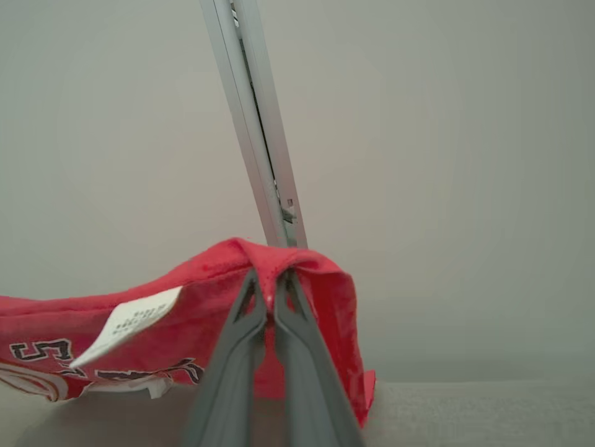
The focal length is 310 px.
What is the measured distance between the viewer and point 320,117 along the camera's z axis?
1.467 ft

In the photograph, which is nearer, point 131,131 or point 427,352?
point 131,131

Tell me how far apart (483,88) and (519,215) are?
0.181 metres

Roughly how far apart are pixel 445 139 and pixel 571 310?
1.074 feet

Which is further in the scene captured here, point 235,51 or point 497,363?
point 497,363

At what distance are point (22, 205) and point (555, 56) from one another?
0.897 m

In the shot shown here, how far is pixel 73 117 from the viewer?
19.16 inches

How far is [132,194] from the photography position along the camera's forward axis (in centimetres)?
52.3

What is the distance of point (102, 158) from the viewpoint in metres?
0.506

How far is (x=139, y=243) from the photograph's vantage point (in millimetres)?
556

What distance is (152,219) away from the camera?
53.5 cm

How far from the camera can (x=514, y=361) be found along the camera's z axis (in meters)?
0.531

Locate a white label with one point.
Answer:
[131, 322]

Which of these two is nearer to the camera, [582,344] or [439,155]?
[439,155]

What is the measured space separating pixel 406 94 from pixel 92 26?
48.2 cm

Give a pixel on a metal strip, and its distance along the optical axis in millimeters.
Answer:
(257, 124), 466 millimeters

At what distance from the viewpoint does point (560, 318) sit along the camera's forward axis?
1.615ft

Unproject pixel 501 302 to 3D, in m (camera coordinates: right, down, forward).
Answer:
(0.313, 0.121, 0.500)

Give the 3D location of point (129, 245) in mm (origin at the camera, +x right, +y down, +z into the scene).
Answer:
(-324, 43, 560)
